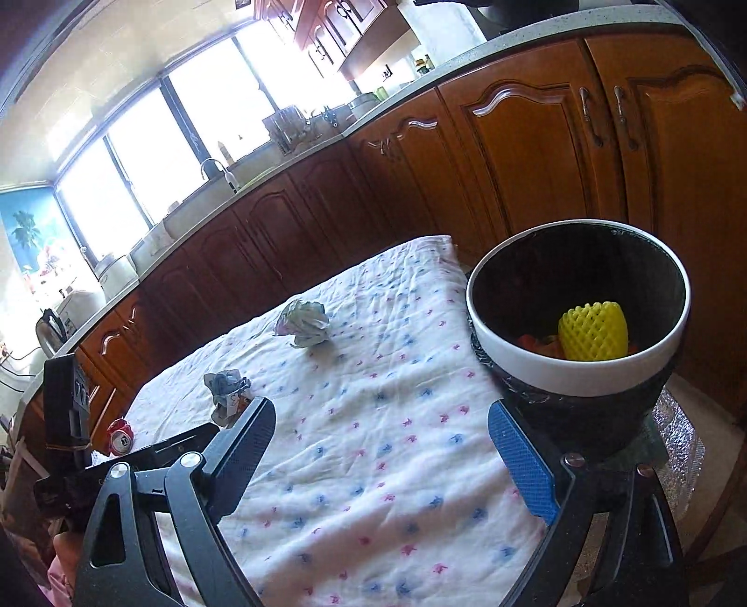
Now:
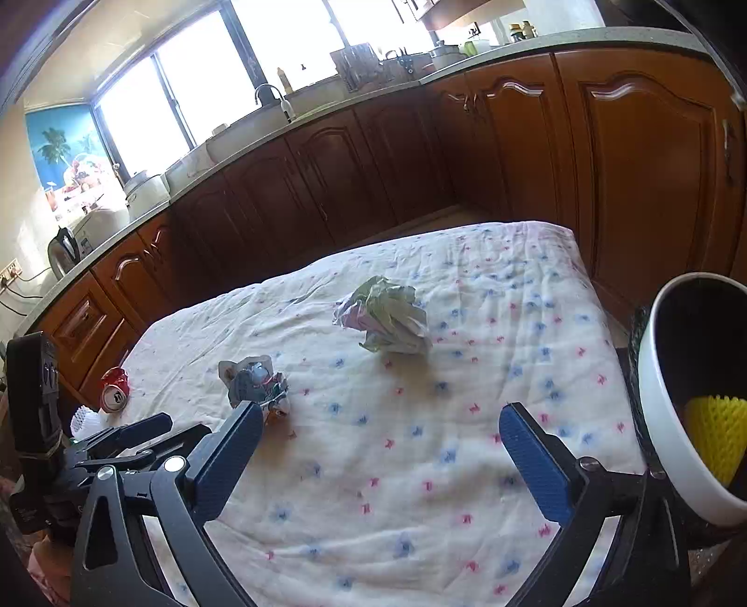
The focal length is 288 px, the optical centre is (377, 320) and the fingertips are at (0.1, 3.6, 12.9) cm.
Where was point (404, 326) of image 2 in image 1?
[311, 324]
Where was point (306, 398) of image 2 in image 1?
[264, 389]
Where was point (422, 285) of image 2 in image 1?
[334, 303]
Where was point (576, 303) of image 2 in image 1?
[432, 284]
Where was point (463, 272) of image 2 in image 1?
[361, 288]
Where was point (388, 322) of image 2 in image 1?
[300, 323]
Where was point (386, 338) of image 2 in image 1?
[303, 335]
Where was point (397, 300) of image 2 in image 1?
[308, 311]
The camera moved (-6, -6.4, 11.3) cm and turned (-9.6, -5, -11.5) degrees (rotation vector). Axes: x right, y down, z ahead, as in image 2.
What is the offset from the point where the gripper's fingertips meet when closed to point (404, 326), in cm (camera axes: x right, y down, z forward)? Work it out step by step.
In image 1: (311, 324)
Lens distortion: small
With the camera's turn undone = (311, 324) rotated by (9.6, 5, 11.5) degrees = (341, 265)
Parallax in x = 341 - 404 = -63 px
Pixels from centre = 341 - 377 = -36 px
Depth = (focal length * move right - pixels from centre * move ahead) / parallax = (288 * (-6) - (-36) * 11.3) / (-63) = (-1728 - (-406.8)) / (-63) = -1321.2 / (-63) = 21.0 cm
Right of the camera = (x - centre x) * depth / focal length = (404 - 377) * 21.0 / 288 = 2.0 cm
Down from the camera = (y - centre y) * depth / focal length = (326 - 320) * 21.0 / 288 = 0.4 cm
From the fingertips = (right, down, depth) - fingertips = (2.0, 0.4, 21.0) - (0.1, 3.6, 12.9) = (1.9, -3.2, 8.1) cm
Would the fingertips close on that exact spot? no
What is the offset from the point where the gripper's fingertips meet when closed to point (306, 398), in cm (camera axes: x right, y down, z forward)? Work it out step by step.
In image 1: (264, 389)
Lens distortion: small
With the camera's turn undone = (264, 389) rotated by (9.6, 5, 11.5) degrees = (288, 318)
Parallax in y = 318 - 398 = -80 px
Pixels from centre = 318 - 320 = -2 px
Depth = (focal length * move down - pixels from centre * move ahead) / parallax = (288 * (-6.4) - (-2) * 11.3) / (-80) = (-1843.2 - (-22.6)) / (-80) = -1820.6 / (-80) = 22.8 cm
Right of the camera ~ -5.9 cm
Down from the camera ~ 6.5 cm
From the fingertips = (right, down, depth) - fingertips = (-5.9, 6.5, 22.8) - (0.1, 3.6, 12.9) = (-6.0, 2.9, 9.9) cm
Would the fingertips close on that exact spot? no
